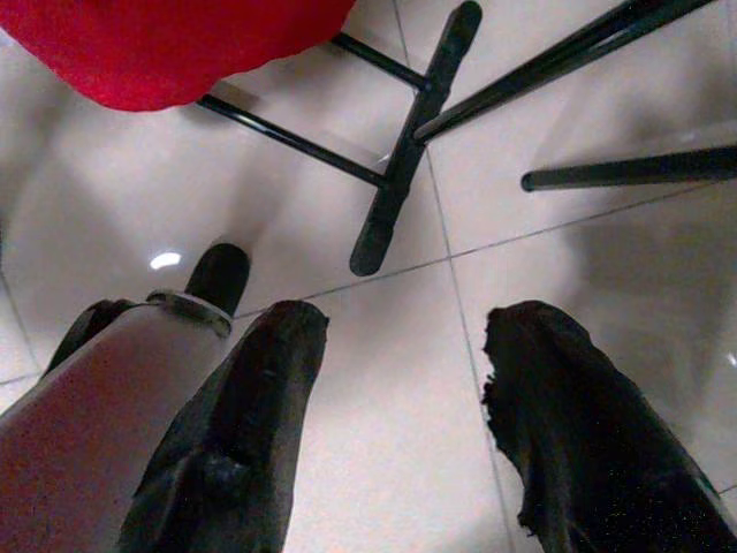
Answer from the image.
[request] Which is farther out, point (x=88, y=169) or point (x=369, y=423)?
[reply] point (x=369, y=423)
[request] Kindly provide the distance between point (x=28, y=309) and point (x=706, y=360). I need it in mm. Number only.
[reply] 1127
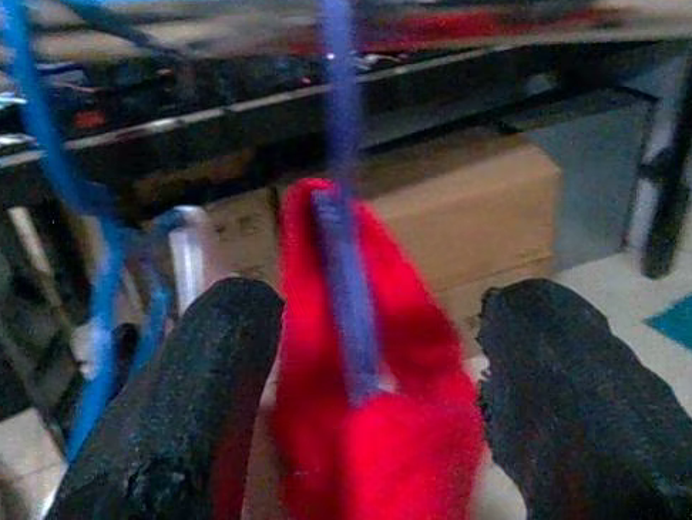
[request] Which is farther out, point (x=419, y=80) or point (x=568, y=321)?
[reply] point (x=419, y=80)
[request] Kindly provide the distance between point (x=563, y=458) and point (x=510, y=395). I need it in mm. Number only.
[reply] 15
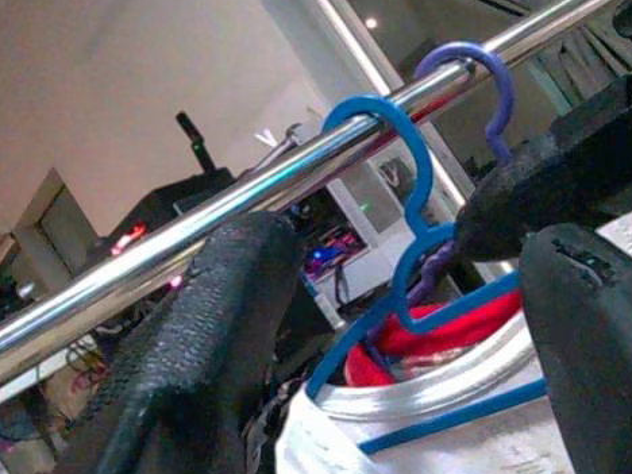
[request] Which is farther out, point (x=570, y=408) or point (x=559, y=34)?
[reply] point (x=559, y=34)
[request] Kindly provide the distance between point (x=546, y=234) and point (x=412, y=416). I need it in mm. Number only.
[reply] 222
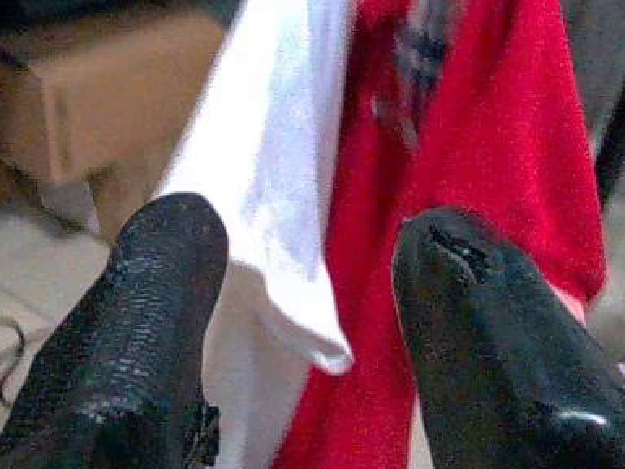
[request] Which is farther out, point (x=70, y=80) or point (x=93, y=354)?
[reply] point (x=70, y=80)
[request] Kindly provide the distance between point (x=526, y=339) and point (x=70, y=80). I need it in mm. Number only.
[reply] 1166
